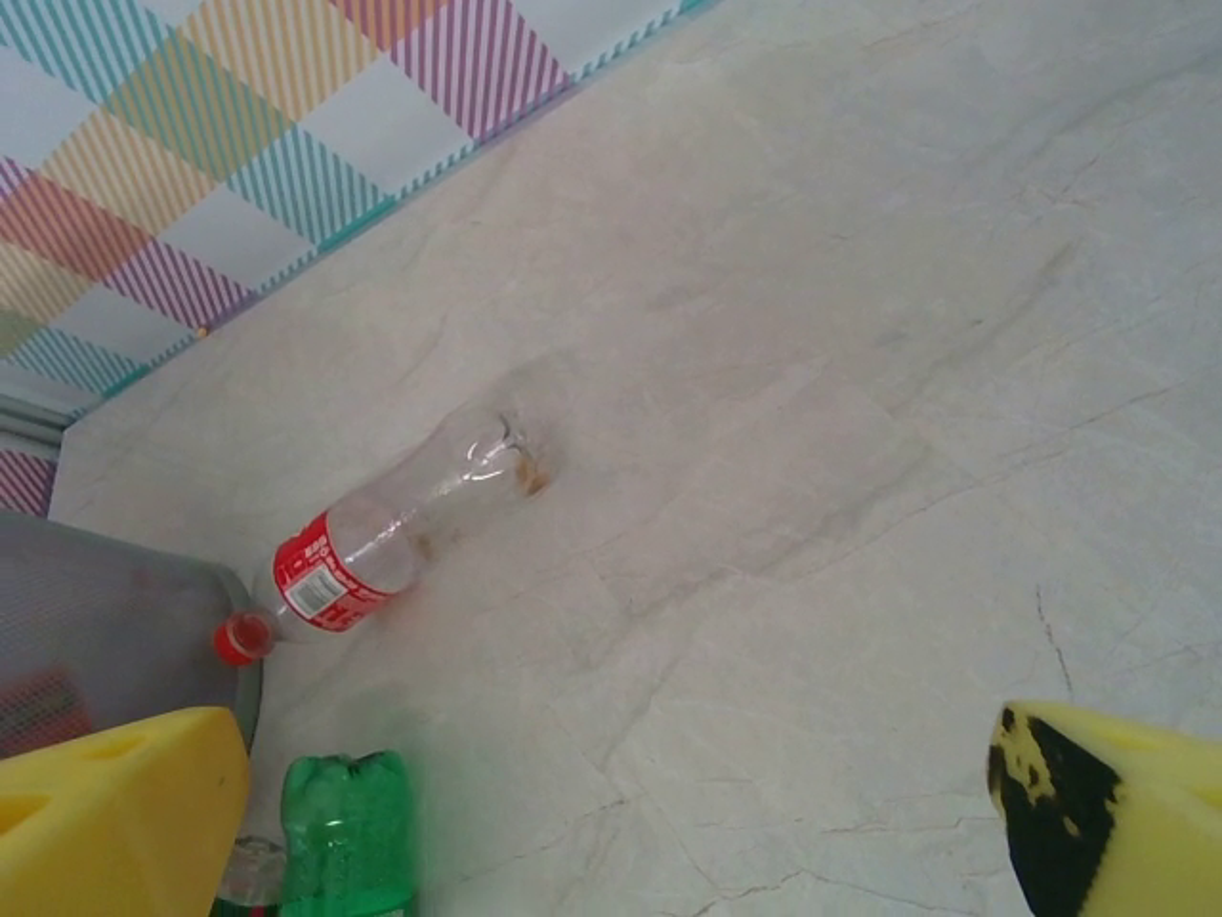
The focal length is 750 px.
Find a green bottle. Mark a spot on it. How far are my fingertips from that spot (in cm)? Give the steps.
Where the fingertips would meet: pixel (614, 744), depth ≈ 9.3 cm
Green bottle: pixel (346, 810), depth ≈ 35.2 cm
Ahead = object depth − fingertip depth = 35.2 − 9.3 = 25.9 cm
Right of the fingertips ≈ -12.2 cm
Down from the fingertips ≈ 13.0 cm
Straight-line distance = √(ahead² + right² + down²) = √(25.9² + (-12.2)² + 13.0²) = 31.4 cm
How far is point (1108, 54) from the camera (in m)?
0.311
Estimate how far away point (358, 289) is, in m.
0.560
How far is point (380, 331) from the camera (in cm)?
52.9
